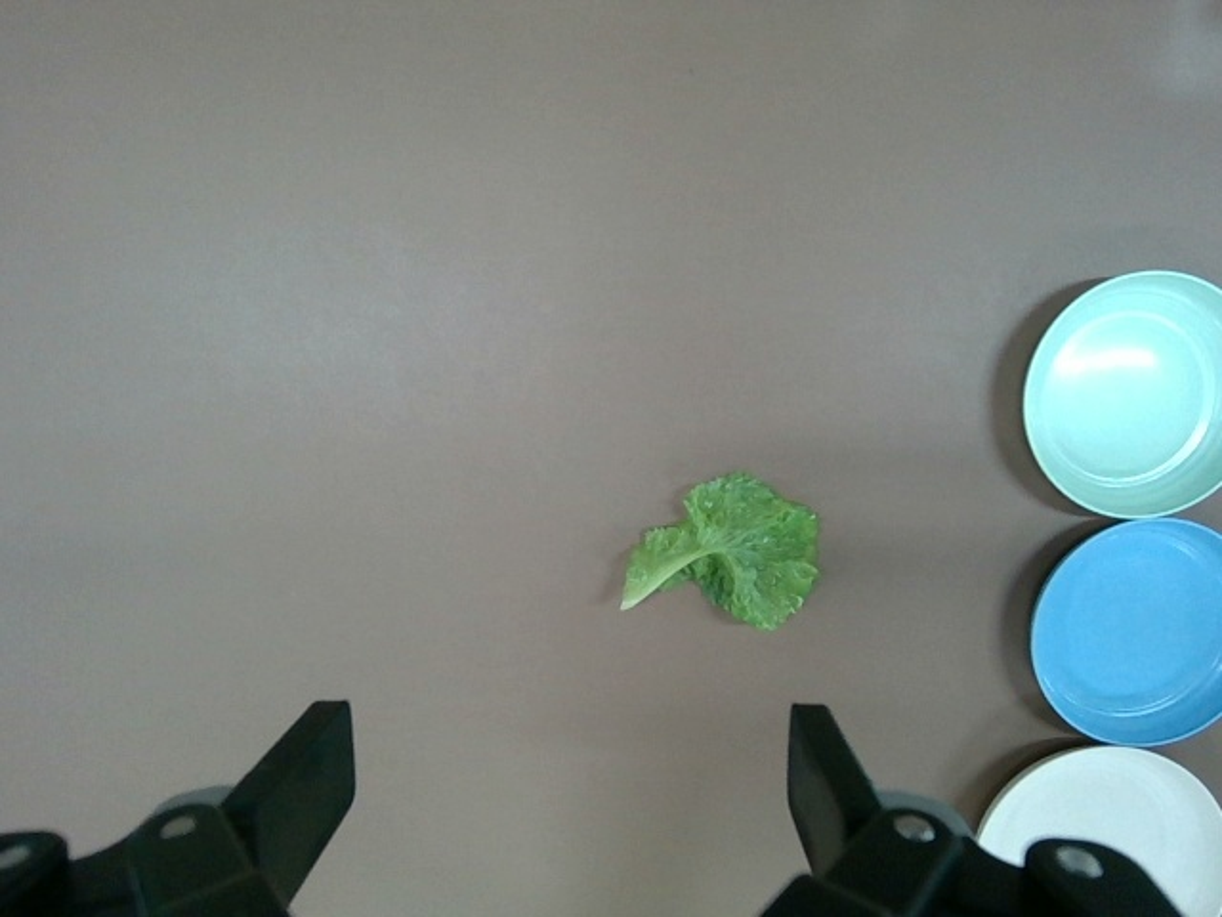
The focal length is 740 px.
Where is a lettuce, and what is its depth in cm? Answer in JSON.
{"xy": [730, 553], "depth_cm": 59.8}
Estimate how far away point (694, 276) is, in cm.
59.6
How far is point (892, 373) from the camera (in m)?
0.61
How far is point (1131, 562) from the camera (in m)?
0.62
